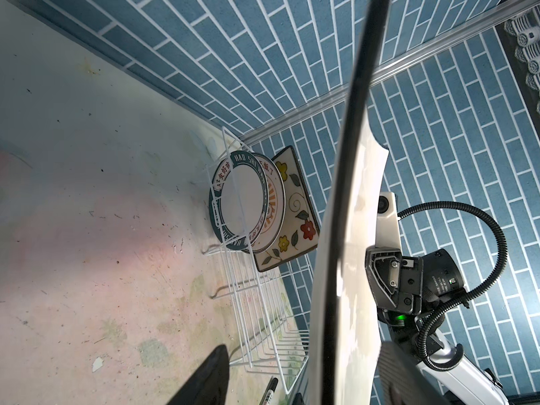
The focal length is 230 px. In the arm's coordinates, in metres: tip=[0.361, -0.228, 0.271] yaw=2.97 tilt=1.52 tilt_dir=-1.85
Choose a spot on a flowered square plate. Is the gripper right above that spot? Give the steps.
Flowered square plate: pixel (296, 213)
Where the gripper would land: left of the picture
Error right in the picture ≈ 0.139 m
Error up in the picture ≈ 0.357 m
Picture right, in the arm's axes = (cos(yaw), sin(yaw)) = (cos(2.97), sin(2.97)) = (-0.985, 0.171)
Picture up, in the arm's axes = (-sin(yaw), cos(yaw)) = (-0.171, -0.985)
Move = error right · picture right + error up · picture up = 0.139 · (-0.985, 0.171) + 0.357 · (-0.171, -0.985) = (-0.198, -0.328) m
Goal = tip + move = (0.361, -0.228) + (-0.198, -0.328) = (0.163, -0.556) m
Distance to move = √((-0.198)² + (-0.328)²) = 0.383 m
Lined up (within 0.02 m)? 0.383 ≥ 0.02, so no
